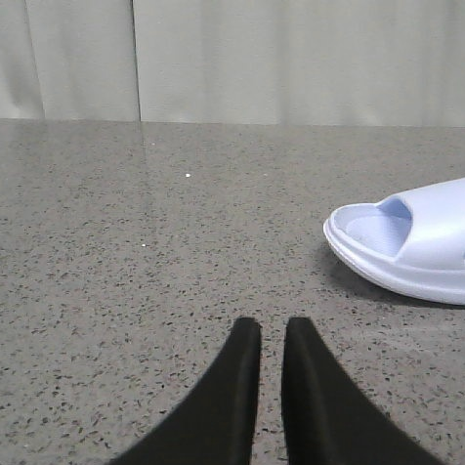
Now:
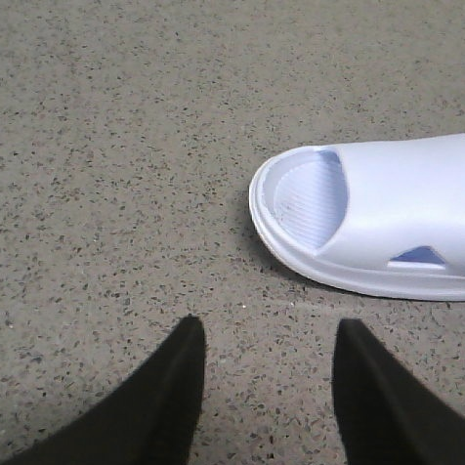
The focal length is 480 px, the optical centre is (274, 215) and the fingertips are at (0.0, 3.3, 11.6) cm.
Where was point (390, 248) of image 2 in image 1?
[462, 241]
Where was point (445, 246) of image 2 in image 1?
out of view
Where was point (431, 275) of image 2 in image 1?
out of view
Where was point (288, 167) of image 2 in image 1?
[354, 216]
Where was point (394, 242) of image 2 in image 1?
out of view
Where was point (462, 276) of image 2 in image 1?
out of view
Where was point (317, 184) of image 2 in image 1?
[382, 230]
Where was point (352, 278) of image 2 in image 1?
[435, 283]
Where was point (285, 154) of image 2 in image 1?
[349, 204]
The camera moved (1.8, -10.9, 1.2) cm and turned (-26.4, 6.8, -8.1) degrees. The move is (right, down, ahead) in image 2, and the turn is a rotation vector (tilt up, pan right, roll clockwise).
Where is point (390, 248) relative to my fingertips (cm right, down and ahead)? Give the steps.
In image 1: (462, 241)
Lens distortion: small
With the camera's turn undone = (462, 241) rotated by (26.4, -6.8, 8.1) degrees = (420, 37)
Parallax in y = 37 - 248 = -211 px
Pixels from centre = 37 - 215 = -178 px
Depth = (focal length · move down - pixels from centre · move ahead) / parallax = (480 · (-10.9) - (-178) · 1.2) / (-211) = (-5232 - (-213.6)) / (-211) = -5018.4 / (-211) = 23.8 cm
Right of the camera = (x - centre x) · depth / focal length = (390 - 274) · 23.8 / 480 = 5.8 cm
Down from the camera = (y - centre y) · depth / focal length = (248 - 215) · 23.8 / 480 = 1.6 cm
Offset = (right, down, depth) - fingertips = (5.8, 1.6, 23.8) - (0.0, 3.3, 11.6) = (5.8, -1.7, 12.2) cm
Would closing now pinch that exact spot? no
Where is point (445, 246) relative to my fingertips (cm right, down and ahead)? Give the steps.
In image 1: out of view, so can't triangulate
Estimated depth ≈ 24.1 cm
Right of the camera = (x - centre x) · depth / focal length = (445 - 274) · 24.1 / 480 = 8.6 cm
Down from the camera = (y - centre y) · depth / focal length = (246 - 215) · 24.1 / 480 = 1.6 cm
Offset = (right, down, depth) - fingertips = (8.6, 1.6, 24.1) - (0.0, 3.3, 11.6) = (8.6, -1.7, 12.5) cm
Would closing now pinch that exact spot? no
